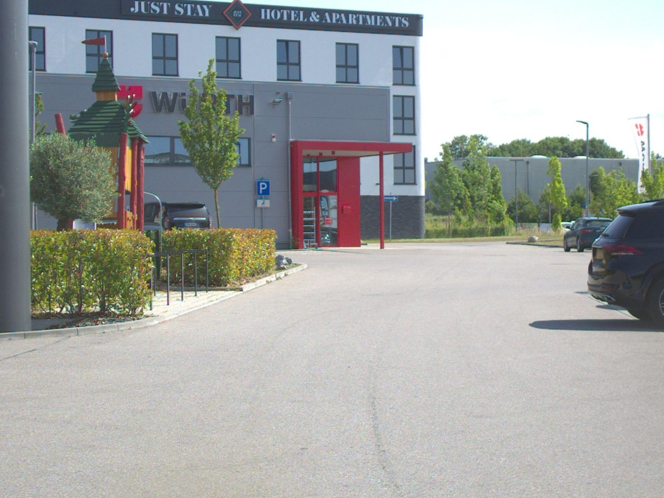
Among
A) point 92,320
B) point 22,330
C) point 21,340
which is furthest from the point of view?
point 92,320

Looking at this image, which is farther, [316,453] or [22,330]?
[22,330]

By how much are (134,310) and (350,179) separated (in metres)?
47.1

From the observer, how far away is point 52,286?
20.5m

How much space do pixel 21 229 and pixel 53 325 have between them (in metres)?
1.97

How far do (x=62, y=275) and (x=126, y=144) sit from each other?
13700mm

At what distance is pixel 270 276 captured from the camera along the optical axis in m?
33.2

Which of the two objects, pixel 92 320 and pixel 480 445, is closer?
pixel 480 445

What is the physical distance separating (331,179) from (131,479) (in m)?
57.8

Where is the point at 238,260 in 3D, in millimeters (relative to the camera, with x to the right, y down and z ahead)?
(-1797, 219, 29261)

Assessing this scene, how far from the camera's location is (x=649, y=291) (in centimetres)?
2041

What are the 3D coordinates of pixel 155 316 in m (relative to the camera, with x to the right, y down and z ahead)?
(-2.36, 0.90, 20.17)

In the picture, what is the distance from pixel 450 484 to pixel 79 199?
19.2m

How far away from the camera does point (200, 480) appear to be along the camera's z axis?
28.7 ft

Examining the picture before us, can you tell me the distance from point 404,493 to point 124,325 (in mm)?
10587

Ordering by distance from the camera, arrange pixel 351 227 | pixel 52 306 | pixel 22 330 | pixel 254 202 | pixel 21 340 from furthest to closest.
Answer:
pixel 351 227
pixel 254 202
pixel 52 306
pixel 22 330
pixel 21 340

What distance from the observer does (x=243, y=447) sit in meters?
10.1

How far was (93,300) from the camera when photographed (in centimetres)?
2034

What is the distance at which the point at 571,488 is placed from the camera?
8684 millimetres

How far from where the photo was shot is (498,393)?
1323 cm

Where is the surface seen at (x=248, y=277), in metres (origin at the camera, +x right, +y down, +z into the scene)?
(-1.67, 0.57, 30.42)

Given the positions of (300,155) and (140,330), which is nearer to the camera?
(140,330)

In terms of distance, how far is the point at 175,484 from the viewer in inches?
342
